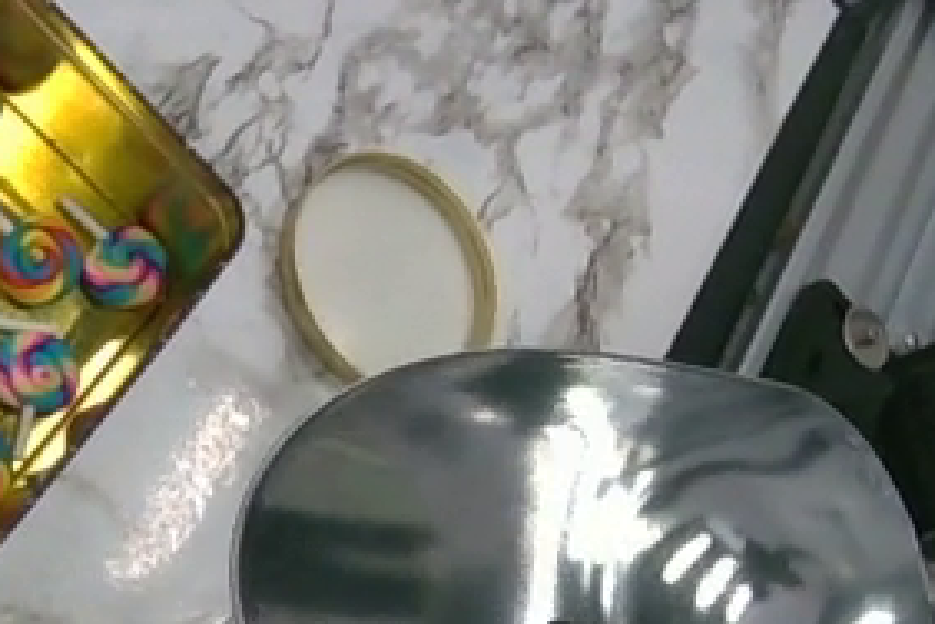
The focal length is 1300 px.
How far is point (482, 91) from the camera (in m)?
0.490
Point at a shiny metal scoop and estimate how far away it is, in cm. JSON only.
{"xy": [482, 496], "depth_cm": 17.4}
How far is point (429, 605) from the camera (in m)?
0.172
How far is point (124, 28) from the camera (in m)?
0.413
